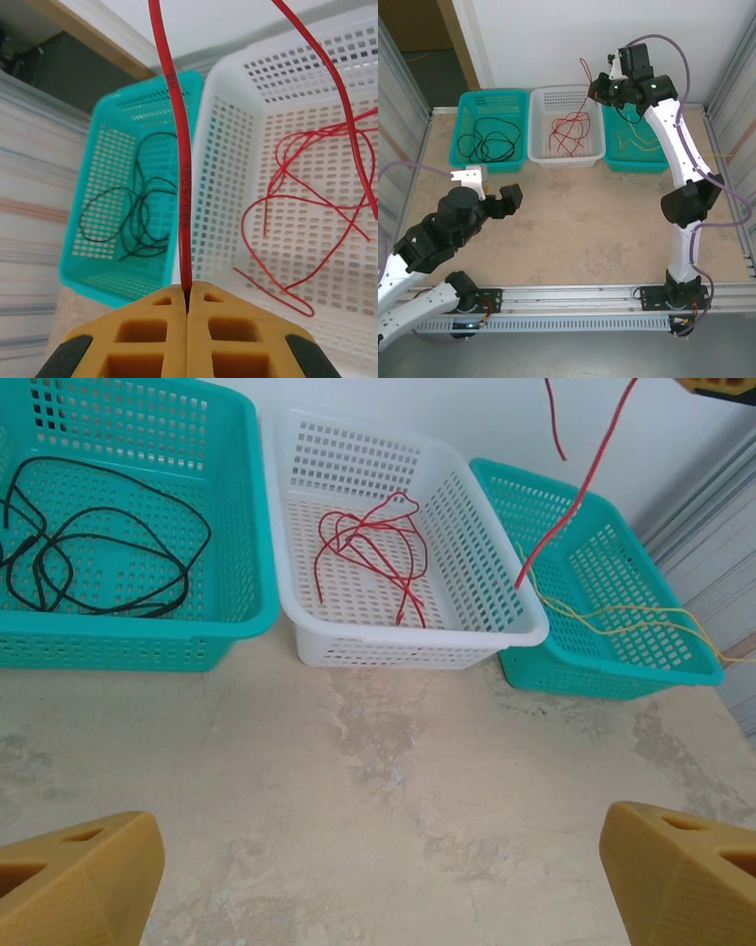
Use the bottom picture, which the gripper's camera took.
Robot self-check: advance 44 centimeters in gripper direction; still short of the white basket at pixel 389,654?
no

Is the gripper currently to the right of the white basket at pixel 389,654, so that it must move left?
no

